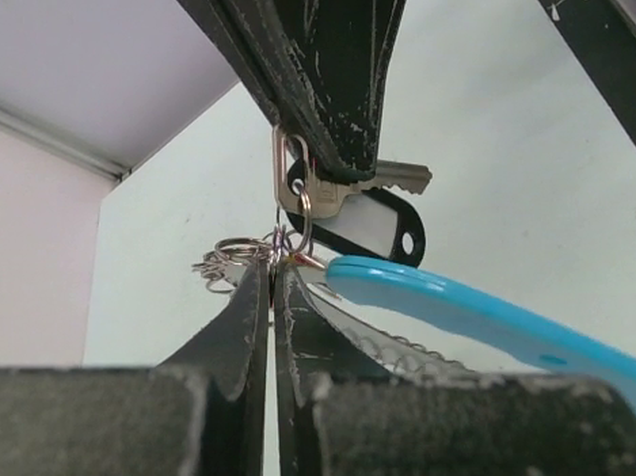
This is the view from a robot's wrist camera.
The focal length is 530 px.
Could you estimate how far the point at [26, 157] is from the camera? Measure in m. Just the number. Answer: 0.803
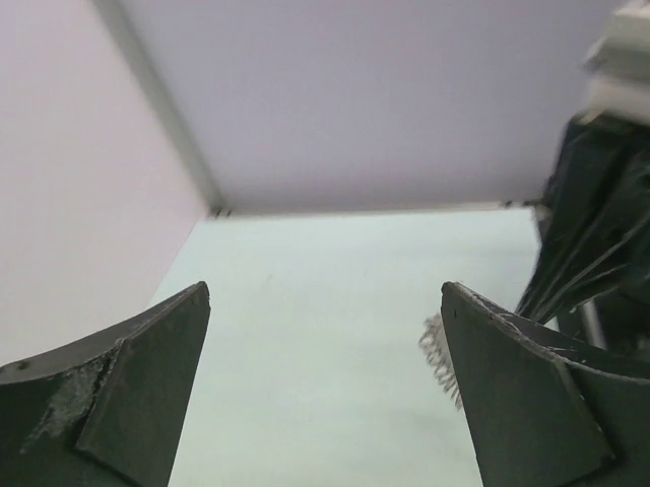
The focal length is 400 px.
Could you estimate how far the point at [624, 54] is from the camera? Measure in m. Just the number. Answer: 0.171
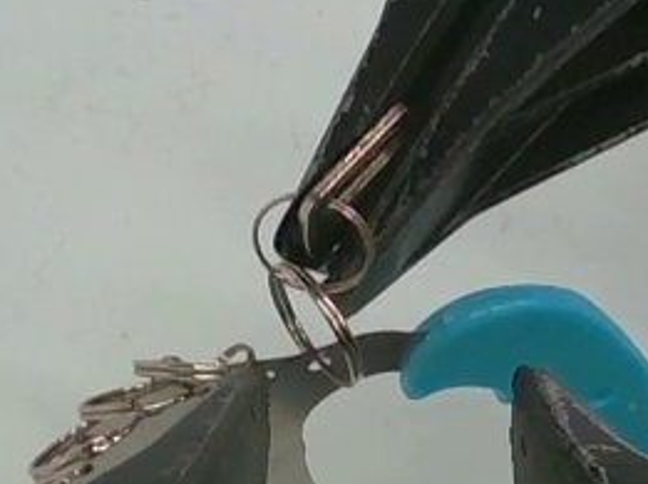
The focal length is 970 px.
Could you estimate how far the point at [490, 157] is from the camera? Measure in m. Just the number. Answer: 0.156
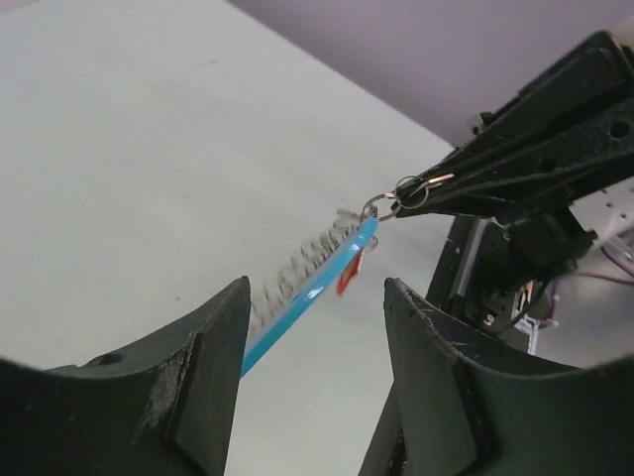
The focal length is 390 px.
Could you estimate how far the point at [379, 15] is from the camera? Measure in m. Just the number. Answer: 0.696
